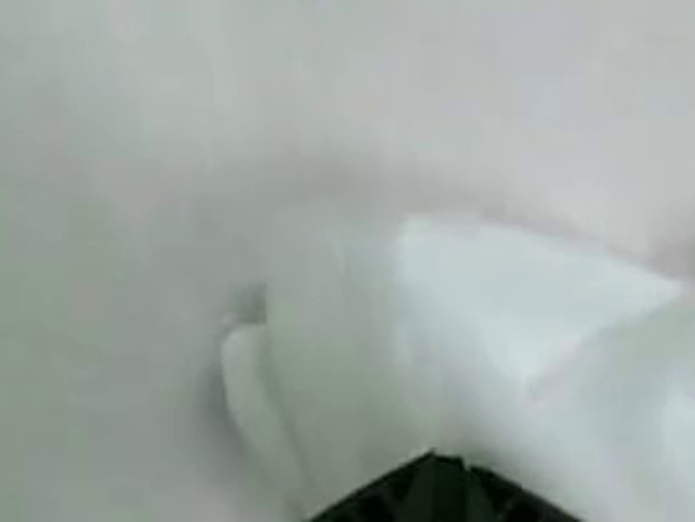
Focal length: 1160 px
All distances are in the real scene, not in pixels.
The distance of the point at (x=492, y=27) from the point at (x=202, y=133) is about 4 centimetres.
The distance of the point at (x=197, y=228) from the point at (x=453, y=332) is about 4 centimetres.
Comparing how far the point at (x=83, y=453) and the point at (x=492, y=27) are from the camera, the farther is the point at (x=83, y=453).
